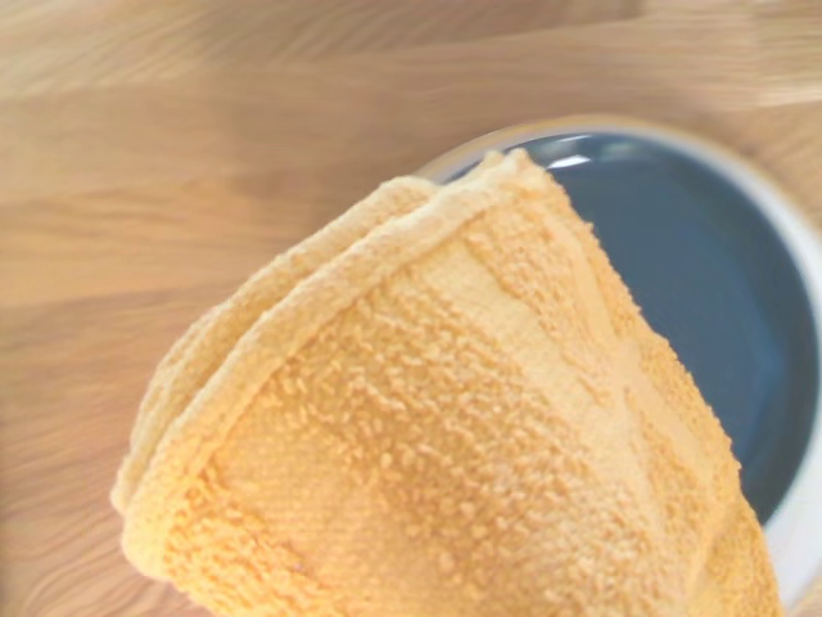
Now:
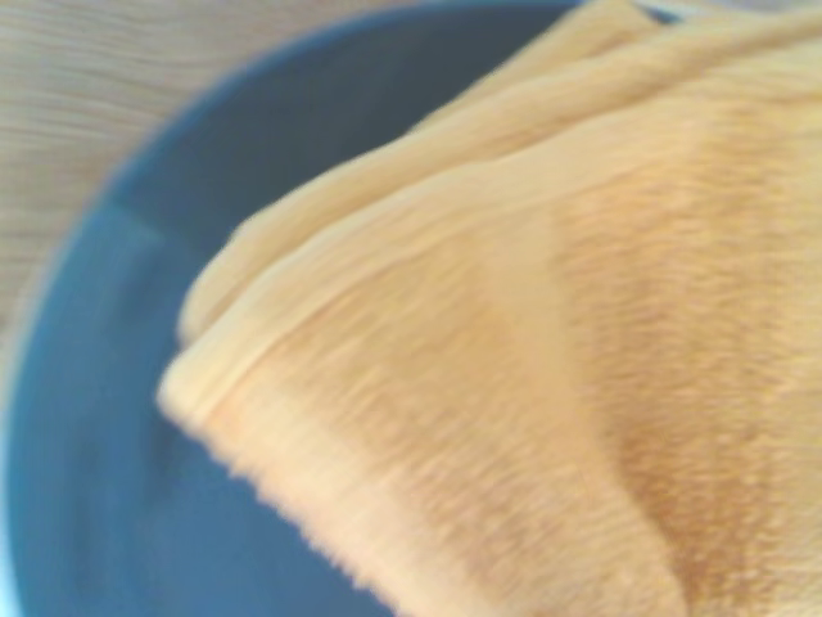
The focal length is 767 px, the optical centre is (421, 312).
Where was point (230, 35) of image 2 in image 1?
[441, 111]
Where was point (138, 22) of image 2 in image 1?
[398, 103]
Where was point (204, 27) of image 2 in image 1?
[429, 107]
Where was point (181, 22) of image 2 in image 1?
[418, 104]
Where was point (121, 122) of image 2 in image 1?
[386, 149]
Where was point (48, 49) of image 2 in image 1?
[353, 114]
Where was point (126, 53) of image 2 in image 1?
[391, 117]
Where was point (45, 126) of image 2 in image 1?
[349, 150]
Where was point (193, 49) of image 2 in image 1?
[423, 117]
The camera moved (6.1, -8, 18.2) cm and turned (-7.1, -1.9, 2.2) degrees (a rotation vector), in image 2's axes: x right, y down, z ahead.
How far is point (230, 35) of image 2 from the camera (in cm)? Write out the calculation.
In image 1: (441, 111)
Lens distortion: small
Without the rotation = (441, 111) rotated by (7.1, 1.9, -2.2) degrees = (458, 4)
Parallax in x = 458 - 230 = 228 px
Pixels from centre = 458 - 421 = 37 px
Depth = (focal length * move right - pixels from centre * move ahead) / parallax = (767 * 6.1 - 37 * 18.2) / 228 = (4678.7 - 673.4) / 228 = 4005.3 / 228 = 17.6 cm
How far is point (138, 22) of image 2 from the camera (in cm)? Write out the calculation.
In image 1: (398, 103)
Lens distortion: small
Without the rotation = (398, 103) rotated by (7.1, 1.9, -2.2) degrees = (413, -2)
Parallax in x = 413 - 138 = 275 px
Pixels from centre = 413 - 421 = -8 px
Depth = (focal length * move right - pixels from centre * move ahead) / parallax = (767 * 6.1 - (-8) * 18.2) / 275 = (4678.7 - (-145.6)) / 275 = 4824.3 / 275 = 17.5 cm
